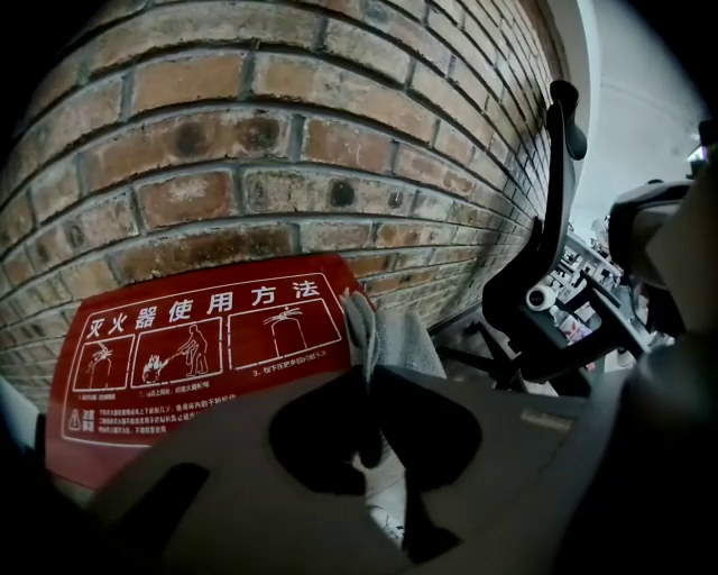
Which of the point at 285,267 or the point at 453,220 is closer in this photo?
the point at 285,267

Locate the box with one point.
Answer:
(192, 343)

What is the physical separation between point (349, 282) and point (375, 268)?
139 mm

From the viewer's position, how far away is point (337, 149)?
0.159 meters

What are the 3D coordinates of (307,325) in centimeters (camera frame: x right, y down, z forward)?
(-4.3, 3.2, 13.0)

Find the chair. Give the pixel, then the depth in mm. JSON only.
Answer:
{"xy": [517, 273], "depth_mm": 428}

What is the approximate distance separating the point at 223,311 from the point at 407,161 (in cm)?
28.2

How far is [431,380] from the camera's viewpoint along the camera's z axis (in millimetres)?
72

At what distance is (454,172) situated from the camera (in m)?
0.257

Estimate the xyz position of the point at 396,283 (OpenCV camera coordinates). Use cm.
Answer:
(7.9, -0.3, 38.3)

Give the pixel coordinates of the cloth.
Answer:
(387, 338)

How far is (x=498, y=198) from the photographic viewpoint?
1.269ft

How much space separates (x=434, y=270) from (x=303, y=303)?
0.387 metres

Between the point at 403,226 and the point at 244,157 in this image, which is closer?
the point at 244,157

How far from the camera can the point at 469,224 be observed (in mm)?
386

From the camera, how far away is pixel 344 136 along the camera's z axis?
0.153 meters

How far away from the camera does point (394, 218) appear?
262 mm

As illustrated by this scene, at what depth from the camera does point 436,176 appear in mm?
246

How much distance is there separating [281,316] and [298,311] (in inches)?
0.60

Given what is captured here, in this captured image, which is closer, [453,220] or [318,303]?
[318,303]
